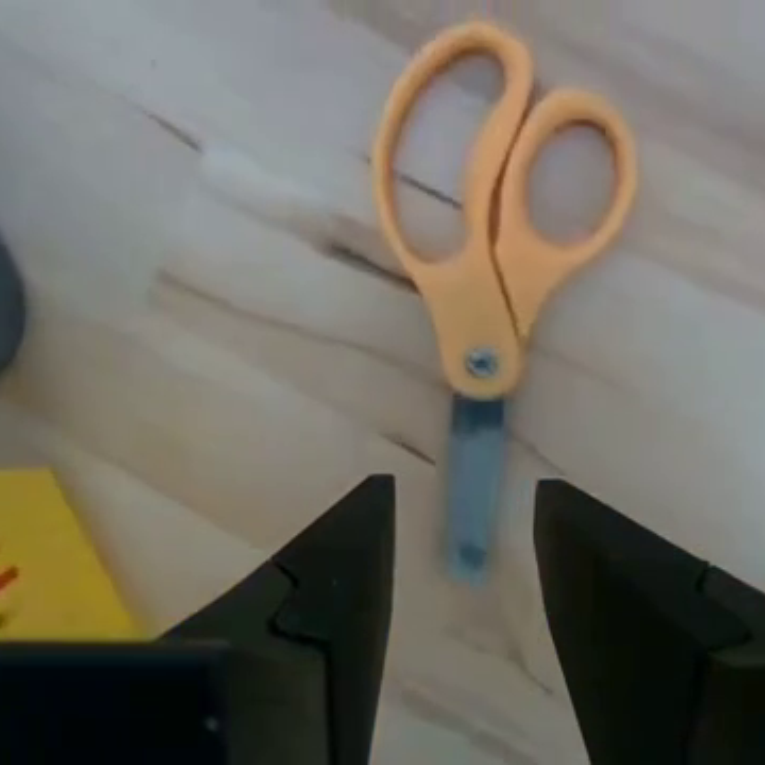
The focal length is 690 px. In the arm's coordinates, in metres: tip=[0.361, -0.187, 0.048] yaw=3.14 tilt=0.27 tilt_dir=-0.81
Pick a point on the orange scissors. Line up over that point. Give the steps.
Orange scissors: at (489, 285)
Going straight down, the gripper lands at: (490, 430)
Error right in the picture: about -0.001 m
Error up in the picture: about 0.033 m
Picture right, in the arm's axes = (cos(yaw), sin(yaw)) = (cos(3.14), sin(3.14)) = (-1.000, 0.002)
Picture up, in the arm's axes = (-sin(yaw), cos(yaw)) = (-0.002, -1.000)
Move = error right * picture right + error up * picture up = -0.001 * (-1.000, 0.002) + 0.033 * (-0.002, -1.000) = (0.001, -0.033) m
Target = tip + move = (0.361, -0.187) + (0.001, -0.033) = (0.362, -0.220) m
Distance to move = sqrt(0.001^2 + (-0.033)^2) = 0.033 m
Already lined up (within 0.02 m)? 0.033 >= 0.02, so no
